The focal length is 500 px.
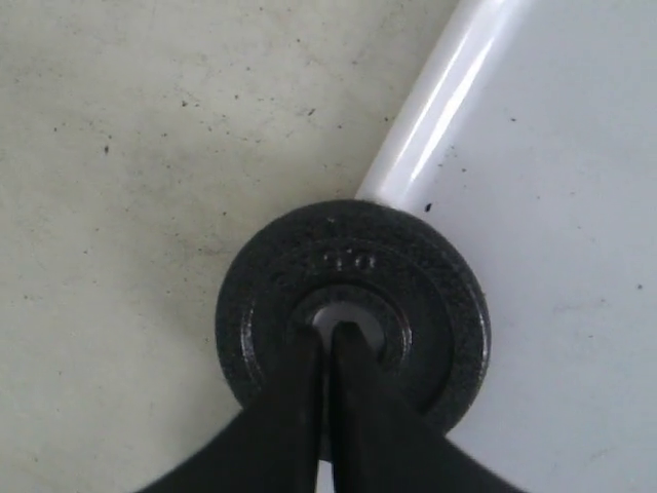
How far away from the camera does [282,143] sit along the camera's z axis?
0.191 m

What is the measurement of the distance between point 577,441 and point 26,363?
23.5 centimetres

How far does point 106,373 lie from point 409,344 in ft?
0.464

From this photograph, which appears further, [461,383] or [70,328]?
[70,328]

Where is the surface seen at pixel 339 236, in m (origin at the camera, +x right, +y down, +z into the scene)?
(0.004, 0.004, 0.163)

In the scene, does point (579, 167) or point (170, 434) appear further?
point (170, 434)

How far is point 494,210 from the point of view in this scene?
0.558 ft

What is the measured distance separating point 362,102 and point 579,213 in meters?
0.081

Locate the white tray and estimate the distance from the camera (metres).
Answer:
(575,185), 0.162 metres

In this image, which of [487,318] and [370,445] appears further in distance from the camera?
[487,318]

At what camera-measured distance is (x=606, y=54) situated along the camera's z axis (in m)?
0.156

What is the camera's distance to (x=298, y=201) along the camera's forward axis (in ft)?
0.629

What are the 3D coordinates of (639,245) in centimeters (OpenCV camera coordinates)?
(9.7, 0.7, 15.9)

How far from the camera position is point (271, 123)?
0.191m

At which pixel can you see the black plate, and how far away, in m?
(411, 278), 0.162 m

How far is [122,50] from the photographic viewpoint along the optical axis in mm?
206

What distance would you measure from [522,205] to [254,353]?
104 mm

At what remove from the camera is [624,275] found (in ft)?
0.528

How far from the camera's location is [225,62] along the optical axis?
0.194 m
